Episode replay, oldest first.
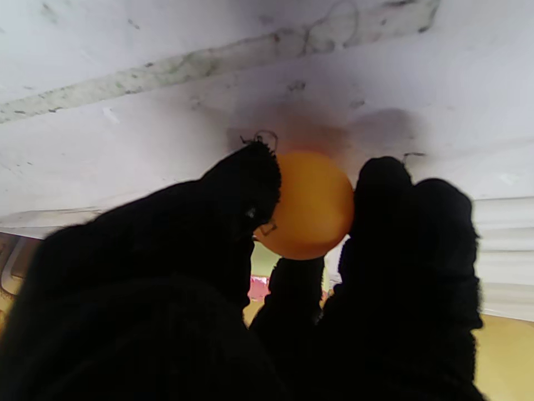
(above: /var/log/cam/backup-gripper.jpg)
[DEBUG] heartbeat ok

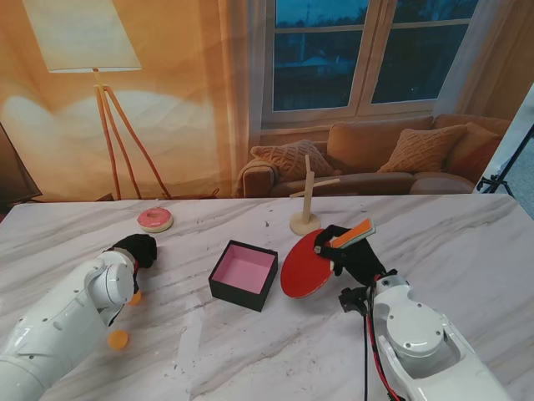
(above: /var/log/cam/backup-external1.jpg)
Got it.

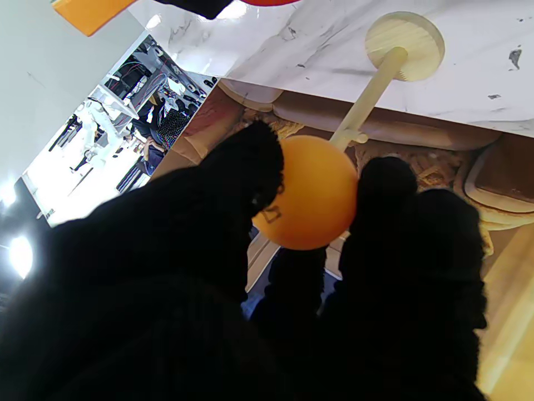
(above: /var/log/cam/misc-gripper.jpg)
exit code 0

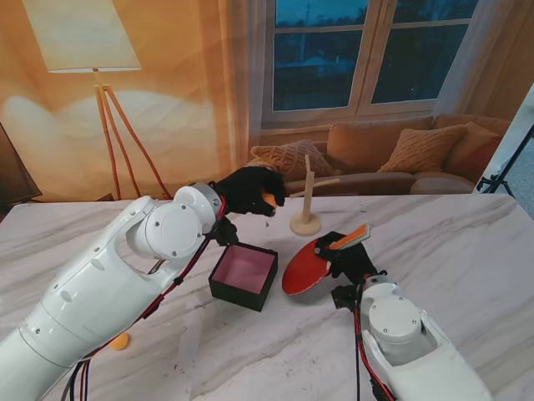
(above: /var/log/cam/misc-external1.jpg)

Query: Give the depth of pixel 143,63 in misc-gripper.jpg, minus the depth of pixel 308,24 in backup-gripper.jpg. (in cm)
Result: 300.1 centimeters
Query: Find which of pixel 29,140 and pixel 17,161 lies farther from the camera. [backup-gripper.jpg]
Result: pixel 17,161
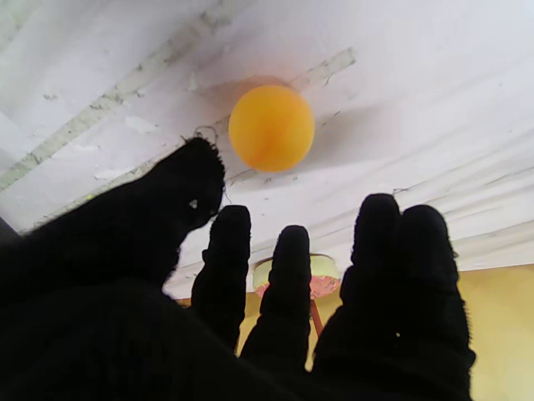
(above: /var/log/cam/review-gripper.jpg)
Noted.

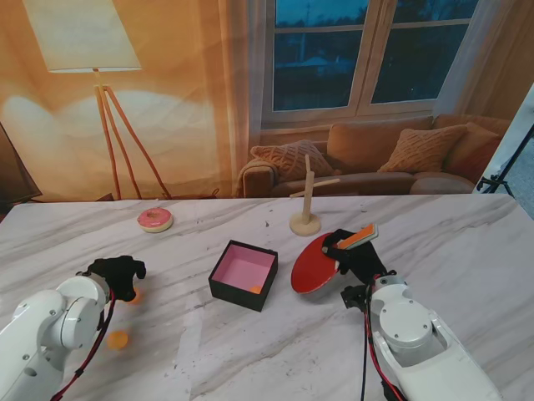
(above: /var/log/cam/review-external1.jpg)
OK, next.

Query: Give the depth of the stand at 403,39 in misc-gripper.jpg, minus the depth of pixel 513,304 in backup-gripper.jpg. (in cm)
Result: 5.2 centimeters
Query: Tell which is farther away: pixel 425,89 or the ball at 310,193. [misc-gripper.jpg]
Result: pixel 425,89
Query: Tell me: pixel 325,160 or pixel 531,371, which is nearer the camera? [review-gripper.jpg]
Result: pixel 325,160
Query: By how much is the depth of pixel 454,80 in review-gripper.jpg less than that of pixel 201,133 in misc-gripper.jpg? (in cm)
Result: 74.3 centimeters
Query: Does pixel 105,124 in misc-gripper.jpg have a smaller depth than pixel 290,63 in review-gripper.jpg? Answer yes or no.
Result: no
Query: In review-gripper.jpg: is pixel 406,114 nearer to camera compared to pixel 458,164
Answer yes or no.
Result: yes
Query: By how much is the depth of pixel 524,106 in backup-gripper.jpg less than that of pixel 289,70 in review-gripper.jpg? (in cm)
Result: 5.4 centimeters
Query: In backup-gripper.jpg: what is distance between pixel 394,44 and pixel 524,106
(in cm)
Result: around 4.3 centimeters
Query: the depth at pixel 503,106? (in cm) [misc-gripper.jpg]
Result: around 35.3 centimeters
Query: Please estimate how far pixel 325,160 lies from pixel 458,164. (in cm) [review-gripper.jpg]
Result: around 9.5 centimeters
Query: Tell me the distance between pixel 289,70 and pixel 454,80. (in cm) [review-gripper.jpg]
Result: around 8.3 centimeters
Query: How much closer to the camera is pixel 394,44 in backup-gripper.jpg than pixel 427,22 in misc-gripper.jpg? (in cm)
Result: 24.0 centimeters
